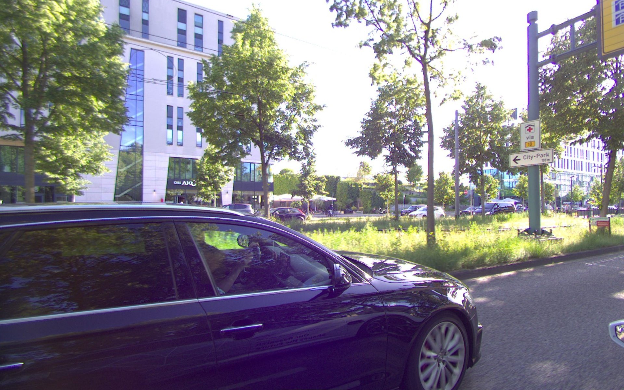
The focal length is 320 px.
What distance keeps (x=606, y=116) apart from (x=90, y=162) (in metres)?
29.9

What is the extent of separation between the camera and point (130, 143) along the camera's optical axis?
118 ft

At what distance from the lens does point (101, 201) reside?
34532mm

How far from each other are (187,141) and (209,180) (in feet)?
48.2

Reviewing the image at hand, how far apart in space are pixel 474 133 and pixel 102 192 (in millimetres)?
37534

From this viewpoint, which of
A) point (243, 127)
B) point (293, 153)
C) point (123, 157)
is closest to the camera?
point (243, 127)

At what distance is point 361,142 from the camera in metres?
20.9

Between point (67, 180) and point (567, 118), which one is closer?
point (567, 118)

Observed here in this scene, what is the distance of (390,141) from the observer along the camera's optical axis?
2158 cm

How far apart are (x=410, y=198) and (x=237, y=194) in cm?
3423

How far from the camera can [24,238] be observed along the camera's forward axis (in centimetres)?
1250

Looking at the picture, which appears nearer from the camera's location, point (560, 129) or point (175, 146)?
point (560, 129)

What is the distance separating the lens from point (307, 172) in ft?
102

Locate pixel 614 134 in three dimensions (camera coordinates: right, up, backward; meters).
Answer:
(10.19, 2.05, -10.87)

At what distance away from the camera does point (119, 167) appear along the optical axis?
1409 inches

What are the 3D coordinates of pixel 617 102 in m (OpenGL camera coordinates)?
(10.44, 3.13, -11.00)

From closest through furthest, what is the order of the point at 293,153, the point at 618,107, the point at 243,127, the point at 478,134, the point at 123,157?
the point at 618,107
the point at 243,127
the point at 293,153
the point at 478,134
the point at 123,157

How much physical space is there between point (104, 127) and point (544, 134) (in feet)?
61.8

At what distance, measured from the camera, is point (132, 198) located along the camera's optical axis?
3612cm

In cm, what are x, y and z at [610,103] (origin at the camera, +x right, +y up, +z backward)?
(1030, 314, -1113)

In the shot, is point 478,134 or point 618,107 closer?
point 618,107

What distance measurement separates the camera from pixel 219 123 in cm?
1604

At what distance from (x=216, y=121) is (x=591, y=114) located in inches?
579
